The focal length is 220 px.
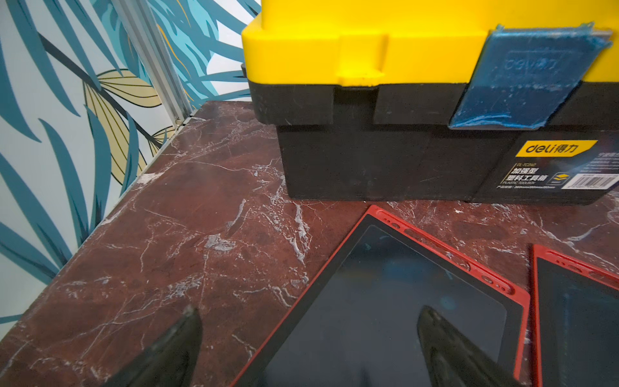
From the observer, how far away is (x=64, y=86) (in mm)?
255

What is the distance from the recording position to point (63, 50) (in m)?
0.254

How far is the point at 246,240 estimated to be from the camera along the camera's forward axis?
21.9 centimetres

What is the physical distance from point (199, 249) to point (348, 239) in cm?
14.7

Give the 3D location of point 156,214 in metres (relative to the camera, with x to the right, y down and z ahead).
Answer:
(-0.171, 0.024, 0.245)

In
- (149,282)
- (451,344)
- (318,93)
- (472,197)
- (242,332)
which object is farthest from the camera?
(472,197)

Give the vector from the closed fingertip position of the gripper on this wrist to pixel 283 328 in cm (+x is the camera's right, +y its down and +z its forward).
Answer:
(-1.9, 4.6, 6.9)

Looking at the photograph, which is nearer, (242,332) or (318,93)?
(318,93)

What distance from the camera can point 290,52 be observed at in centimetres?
12.9

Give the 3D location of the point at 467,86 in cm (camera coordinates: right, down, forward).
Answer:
(10.2, -6.4, 13.9)

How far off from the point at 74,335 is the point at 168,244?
0.085 metres

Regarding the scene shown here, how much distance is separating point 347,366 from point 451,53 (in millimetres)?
197

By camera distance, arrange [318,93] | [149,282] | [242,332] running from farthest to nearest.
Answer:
[149,282] → [242,332] → [318,93]

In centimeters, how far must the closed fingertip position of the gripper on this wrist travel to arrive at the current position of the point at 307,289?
9.1

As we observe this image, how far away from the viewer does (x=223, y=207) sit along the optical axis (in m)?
0.249

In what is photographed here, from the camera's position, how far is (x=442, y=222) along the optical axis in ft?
0.742

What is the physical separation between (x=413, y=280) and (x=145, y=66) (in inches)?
19.17

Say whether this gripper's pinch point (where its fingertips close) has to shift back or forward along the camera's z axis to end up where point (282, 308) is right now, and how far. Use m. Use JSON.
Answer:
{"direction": "forward", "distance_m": 0.081}

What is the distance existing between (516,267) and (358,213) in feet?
0.473

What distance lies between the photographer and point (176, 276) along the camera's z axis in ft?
0.648

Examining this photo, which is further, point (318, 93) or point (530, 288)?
point (530, 288)

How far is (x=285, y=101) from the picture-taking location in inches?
5.85

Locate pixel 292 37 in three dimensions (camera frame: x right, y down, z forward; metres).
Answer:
(-0.009, -0.084, 0.125)

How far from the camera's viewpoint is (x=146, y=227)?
234 millimetres

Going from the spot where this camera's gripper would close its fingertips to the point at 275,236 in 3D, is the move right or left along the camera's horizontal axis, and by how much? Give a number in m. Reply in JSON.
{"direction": "left", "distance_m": 0.034}

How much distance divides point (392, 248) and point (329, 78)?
0.493ft

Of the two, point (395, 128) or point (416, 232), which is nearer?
point (395, 128)
